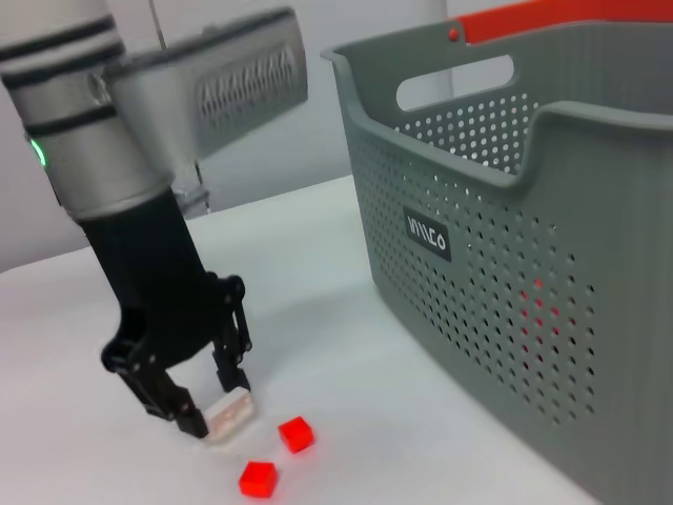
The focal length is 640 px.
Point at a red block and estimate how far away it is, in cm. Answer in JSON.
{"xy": [296, 431], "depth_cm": 38.0}
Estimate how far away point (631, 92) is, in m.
0.524
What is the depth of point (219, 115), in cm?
30.5
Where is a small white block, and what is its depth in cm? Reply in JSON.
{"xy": [235, 409], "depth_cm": 41.0}
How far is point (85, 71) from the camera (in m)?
0.282
